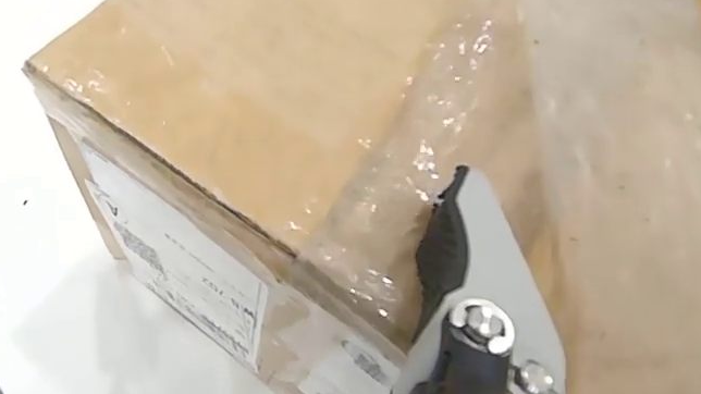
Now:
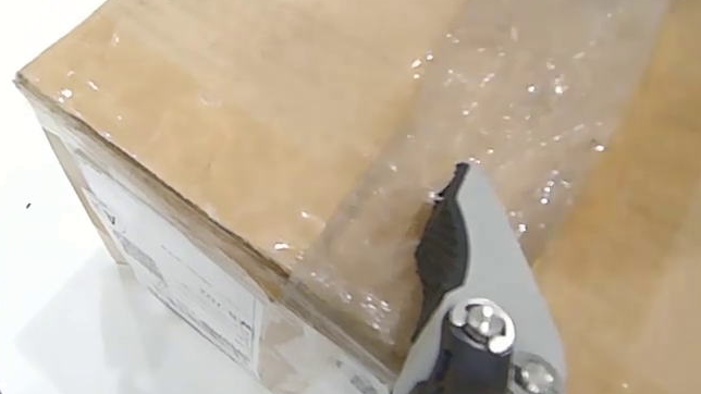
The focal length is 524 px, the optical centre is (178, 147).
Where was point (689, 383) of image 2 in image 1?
[680, 357]
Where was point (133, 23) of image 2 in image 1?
[139, 15]
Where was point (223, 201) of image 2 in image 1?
[231, 185]
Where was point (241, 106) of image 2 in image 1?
[246, 94]
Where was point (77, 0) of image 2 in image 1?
[75, 0]
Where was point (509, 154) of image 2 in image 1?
[505, 141]
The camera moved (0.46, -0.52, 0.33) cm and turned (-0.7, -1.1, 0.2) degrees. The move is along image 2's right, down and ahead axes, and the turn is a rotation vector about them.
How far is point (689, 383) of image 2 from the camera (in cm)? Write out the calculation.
In image 1: (680, 357)
Lens distortion: too large to triangulate
Depth by eye ≈ 9.7 cm
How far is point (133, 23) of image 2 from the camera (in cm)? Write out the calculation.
In image 1: (139, 15)
Lens distortion: small
With the camera's turn undone = (139, 15) rotated by (0.7, 1.1, -0.2) degrees = (149, 8)
Disparity in x = 149 − 133 = 16 px
Pixels from centre = 149 − 178 = -29 px
Depth = (focal length × move right − pixels from centre × move ahead) / disparity = (524 × 0.46 − (-29) × 0.33) / 16 = (241.04 − (-9.57)) / 16 = 250.61 / 16 = 15.7 cm
